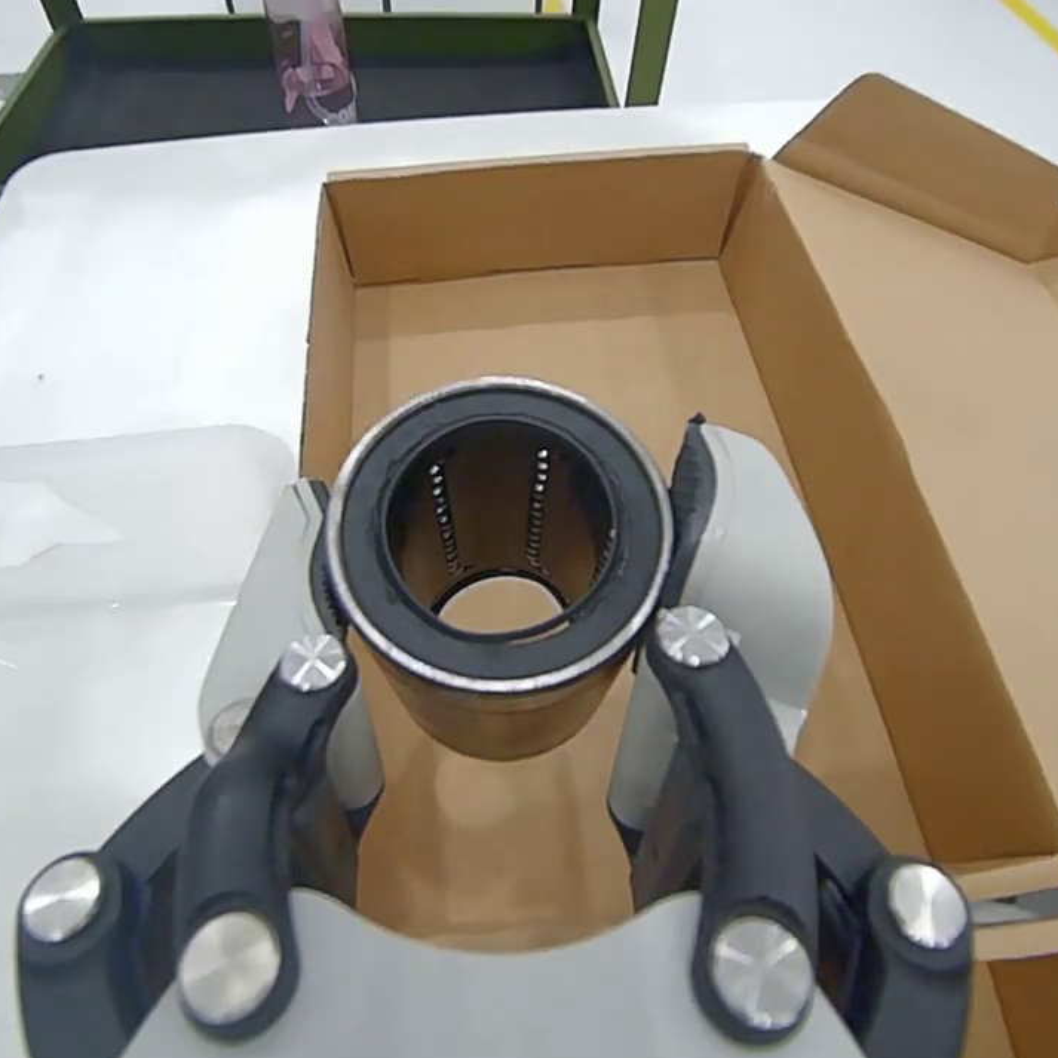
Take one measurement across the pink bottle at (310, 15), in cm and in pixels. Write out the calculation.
Actual size ~ 7.1 cm
Opposite edges: (269, 23), (341, 10)
Apparent size = sqrt((341 - 269)**2 + (23 - 10)**2) = 73 px
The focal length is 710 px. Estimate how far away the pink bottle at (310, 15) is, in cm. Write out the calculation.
Distance from the camera = focal length * actual size / apparent size = 710 * 7.1 / 73 = 69.1 cm
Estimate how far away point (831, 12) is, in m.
1.867
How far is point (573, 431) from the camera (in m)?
0.114
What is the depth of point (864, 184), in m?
0.360
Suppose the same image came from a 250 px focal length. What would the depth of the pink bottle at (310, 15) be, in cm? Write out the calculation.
Distance from the camera = focal length * actual size / apparent size = 250 * 7.1 / 73 = 24.3 cm
